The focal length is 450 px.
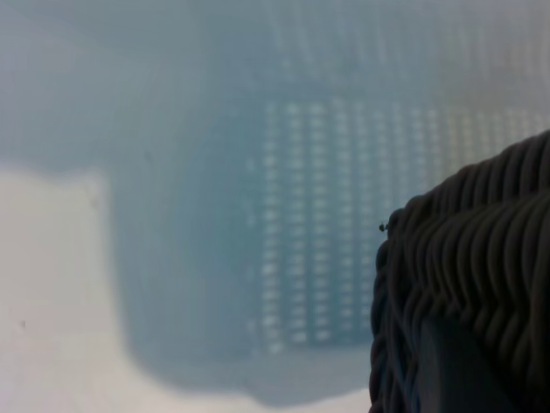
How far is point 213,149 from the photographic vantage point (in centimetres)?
17.9

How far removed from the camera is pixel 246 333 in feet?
0.64

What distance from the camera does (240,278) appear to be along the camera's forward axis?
191mm

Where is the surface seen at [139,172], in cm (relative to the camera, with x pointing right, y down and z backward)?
(-5.0, -1.3, -16.9)

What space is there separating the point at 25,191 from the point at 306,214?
0.11 meters

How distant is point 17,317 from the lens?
157mm

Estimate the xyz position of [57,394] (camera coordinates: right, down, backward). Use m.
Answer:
(-0.078, 0.067, -0.166)

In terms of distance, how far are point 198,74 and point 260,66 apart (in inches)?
1.01

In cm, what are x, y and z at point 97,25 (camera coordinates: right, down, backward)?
(-6.1, -6.2, -15.6)

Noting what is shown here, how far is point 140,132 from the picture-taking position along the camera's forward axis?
16.7 cm

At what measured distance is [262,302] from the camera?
19.6 centimetres

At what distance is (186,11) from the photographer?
16.8 cm

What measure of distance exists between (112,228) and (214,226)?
0.127ft

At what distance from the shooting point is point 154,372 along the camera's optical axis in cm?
18.0

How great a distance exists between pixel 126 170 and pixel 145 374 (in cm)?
8.0

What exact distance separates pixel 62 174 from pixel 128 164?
22 mm

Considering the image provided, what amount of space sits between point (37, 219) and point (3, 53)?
2.16 inches

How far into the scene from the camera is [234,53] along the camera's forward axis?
0.18 meters
